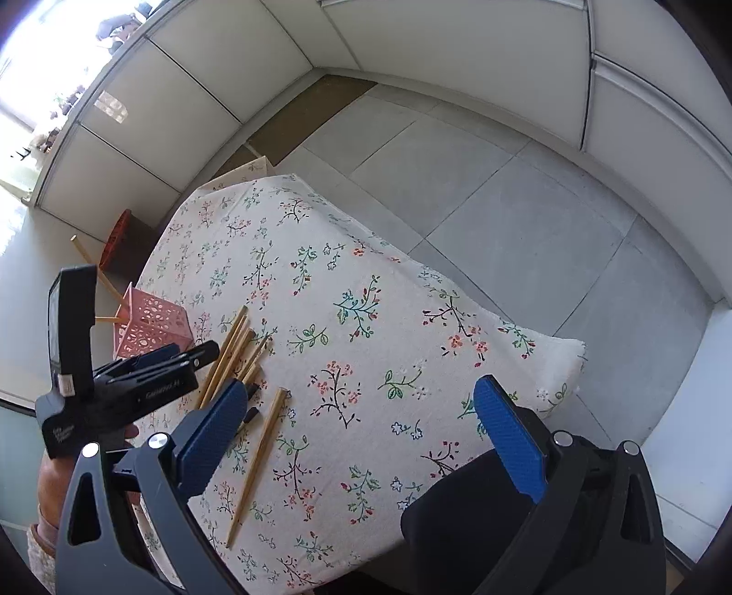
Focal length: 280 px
> Measure the straight-line distance from the spot at pixel x=340, y=291 to the spot at pixel x=215, y=125. (Unit: m) Leave out the unit.
1.12
> Depth to the spot at pixel x=355, y=356, please. (Unit: m) Leave out the unit.
0.23
> What's the camera depth reading for the spot at pixel x=215, y=125 (m)? Leave out the unit.
0.88
